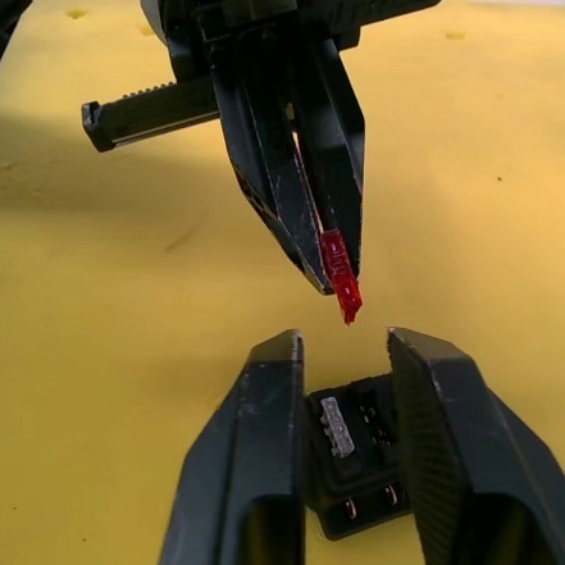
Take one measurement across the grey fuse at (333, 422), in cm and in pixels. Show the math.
Actual span ≈ 1.9 cm
Edges: (324, 398), (346, 456)
Span in the image = √((346 − 324)² + (456 − 398)²) = 62 px
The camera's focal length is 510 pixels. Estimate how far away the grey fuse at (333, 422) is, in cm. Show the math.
Distance from the camera = focal length × actual span / span in the image = 510 × 1.9 / 62 = 15.6 cm
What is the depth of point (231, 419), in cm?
7.1
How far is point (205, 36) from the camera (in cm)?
14.0
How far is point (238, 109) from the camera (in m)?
0.13
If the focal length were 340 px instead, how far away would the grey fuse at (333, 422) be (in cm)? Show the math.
Distance from the camera = focal length × actual span / span in the image = 340 × 1.9 / 62 = 10.4 cm
